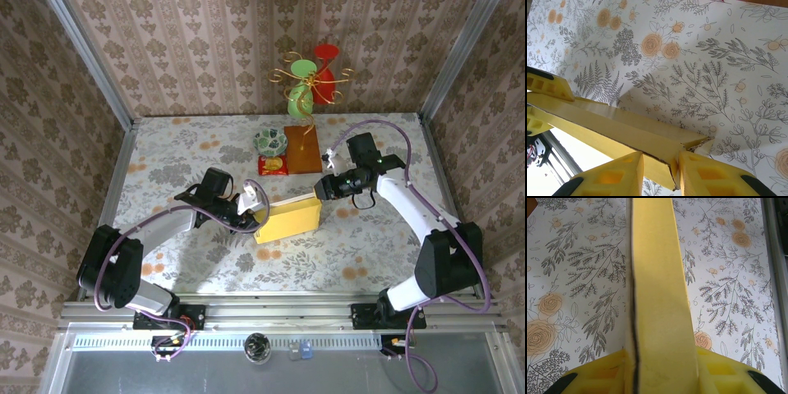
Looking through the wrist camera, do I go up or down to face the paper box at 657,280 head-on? up
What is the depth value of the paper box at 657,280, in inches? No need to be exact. 3
